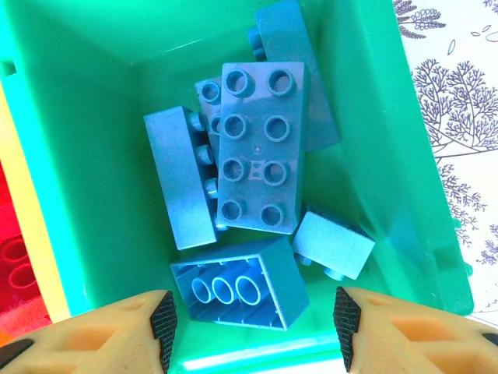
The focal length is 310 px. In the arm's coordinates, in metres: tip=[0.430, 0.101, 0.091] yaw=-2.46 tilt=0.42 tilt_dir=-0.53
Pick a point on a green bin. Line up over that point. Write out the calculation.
Green bin: at (78, 156)
Where the gripper would land: (263, 278)
Offset right in the image ≈ -0.064 m
Offset up in the image ≈ 0.047 m
Image right, in the arm's axes = (cos(yaw), sin(yaw)) = (cos(-2.46), sin(-2.46)) = (-0.777, -0.630)
Image up, in the arm's axes = (-sin(yaw), cos(yaw)) = (0.630, -0.777)
Move = offset right × image right + offset up × image up = -0.064 × (-0.777, -0.630) + 0.047 × (0.630, -0.777) = (0.079, 0.004) m
Goal = tip + move = (0.430, 0.101) + (0.079, 0.004) = (0.509, 0.105) m
Distance to move = √(0.079² + 0.004²) = 0.079 m
Lined up before moving (within 0.02 m)? 0.079 ≥ 0.02, so no
